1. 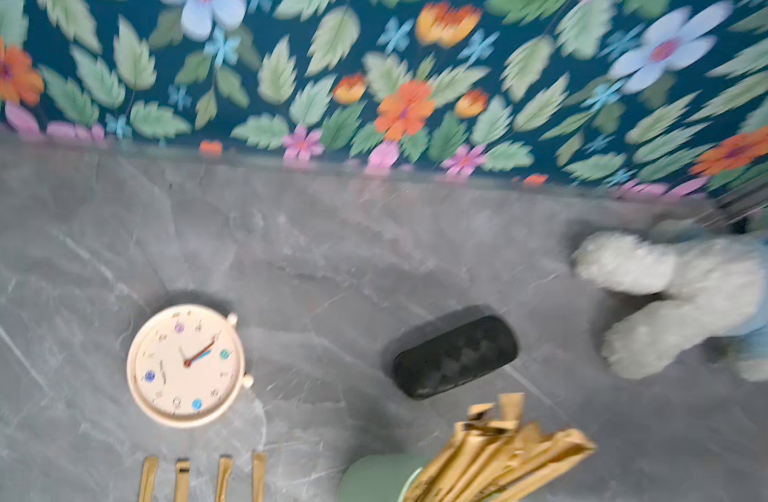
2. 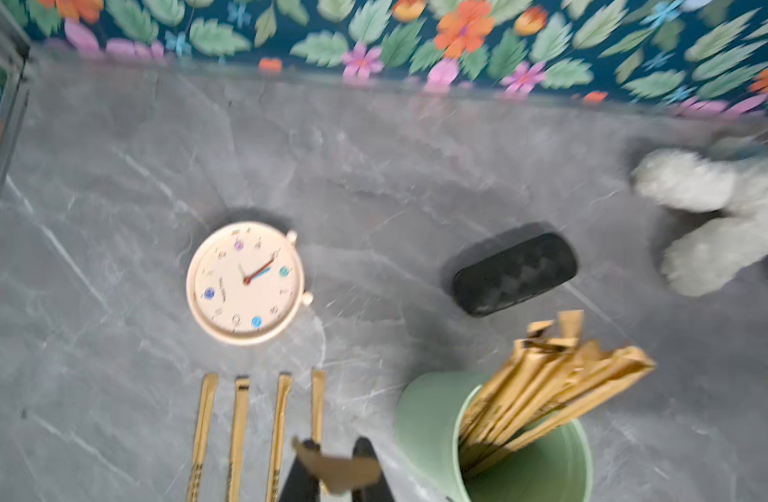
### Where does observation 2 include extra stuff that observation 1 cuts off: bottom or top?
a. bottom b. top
a. bottom

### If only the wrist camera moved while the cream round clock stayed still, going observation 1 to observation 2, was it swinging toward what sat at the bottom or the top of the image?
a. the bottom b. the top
a. the bottom

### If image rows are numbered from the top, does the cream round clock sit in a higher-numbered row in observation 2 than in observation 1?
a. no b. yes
a. no

